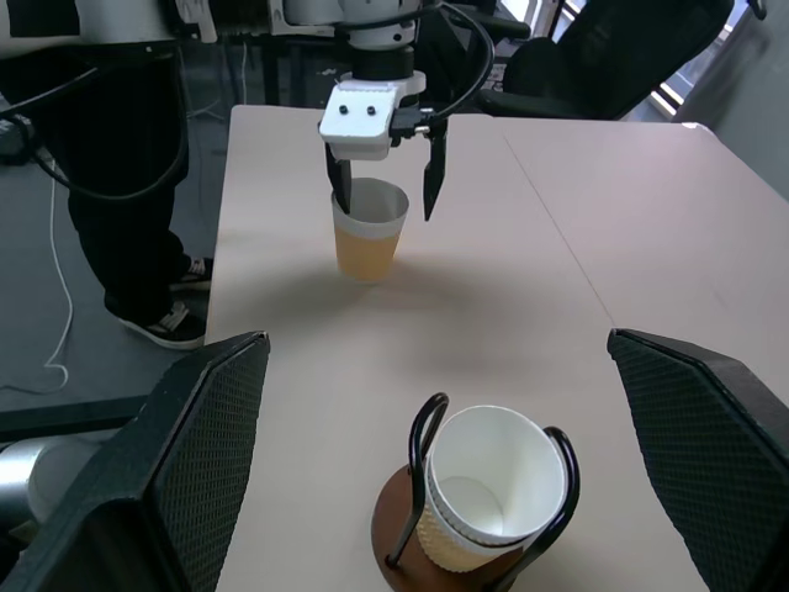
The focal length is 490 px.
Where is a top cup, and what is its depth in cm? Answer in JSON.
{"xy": [522, 471], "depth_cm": 29.0}
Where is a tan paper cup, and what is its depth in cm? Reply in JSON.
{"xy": [367, 233], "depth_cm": 42.1}
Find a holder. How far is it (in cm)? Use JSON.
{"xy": [407, 567], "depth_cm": 30.6}
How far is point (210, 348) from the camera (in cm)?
8.5
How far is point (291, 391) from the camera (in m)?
0.391
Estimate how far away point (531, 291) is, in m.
0.494
